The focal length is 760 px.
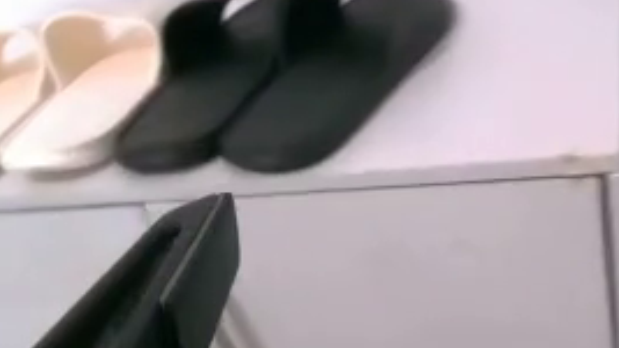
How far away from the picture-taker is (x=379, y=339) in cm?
45.6

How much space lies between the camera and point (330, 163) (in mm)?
408

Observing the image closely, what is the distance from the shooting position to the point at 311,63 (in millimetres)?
483

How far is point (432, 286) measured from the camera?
419mm

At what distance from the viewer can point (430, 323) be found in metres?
0.436

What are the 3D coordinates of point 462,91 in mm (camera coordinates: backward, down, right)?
(-429, -47, 87)

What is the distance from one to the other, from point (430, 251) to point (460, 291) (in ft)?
0.106

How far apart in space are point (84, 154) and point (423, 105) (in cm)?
18.9

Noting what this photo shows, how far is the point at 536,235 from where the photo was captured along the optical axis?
379mm

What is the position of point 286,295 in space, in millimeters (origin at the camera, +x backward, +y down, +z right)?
(-456, 72, -12)

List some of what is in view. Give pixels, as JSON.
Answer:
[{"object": "slippers", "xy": [175, 73]}]

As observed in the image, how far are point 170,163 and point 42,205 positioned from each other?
0.079 m

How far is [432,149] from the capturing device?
1.278ft

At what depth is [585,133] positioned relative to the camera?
0.360 meters

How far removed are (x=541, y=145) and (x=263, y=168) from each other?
144 mm
